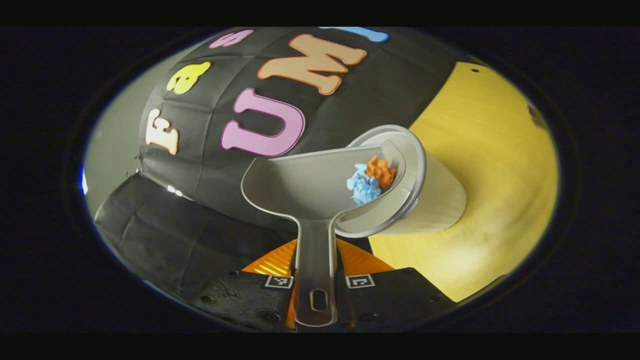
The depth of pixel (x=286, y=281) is 7 cm.
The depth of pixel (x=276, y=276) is 7 cm.
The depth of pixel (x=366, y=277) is 7 cm.
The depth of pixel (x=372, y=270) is 8 cm.
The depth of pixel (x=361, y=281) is 6 cm.
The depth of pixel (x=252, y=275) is 7 cm.
